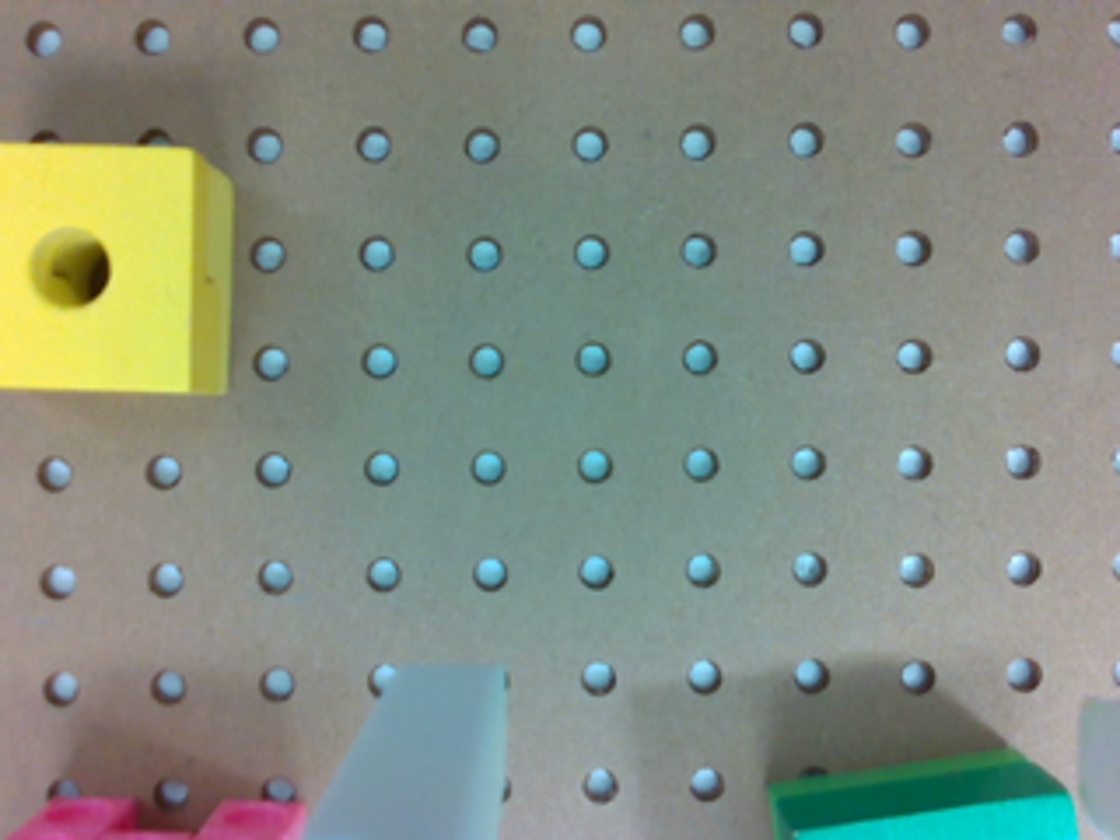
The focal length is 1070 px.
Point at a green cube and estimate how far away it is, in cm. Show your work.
Position in the image: (918, 799)
Edge pixels: (771, 794), (1065, 794)
Span in the image = 1065 − 771 = 294 px
Actual span ≈ 6.2 cm
Depth = focal length × actual span ÷ span in the image = 1070 × 6.2 ÷ 294 = 22.6 cm
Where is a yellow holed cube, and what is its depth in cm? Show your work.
Position in the image: (113, 267)
Edge pixels: (117, 148), (117, 390)
Span in the image = 390 − 148 = 242 px
Actual span ≈ 5.0 cm
Depth = focal length × actual span ÷ span in the image = 1070 × 5.0 ÷ 242 = 22.1 cm
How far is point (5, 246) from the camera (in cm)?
22.3
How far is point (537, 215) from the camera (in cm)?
25.4
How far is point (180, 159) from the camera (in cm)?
22.3
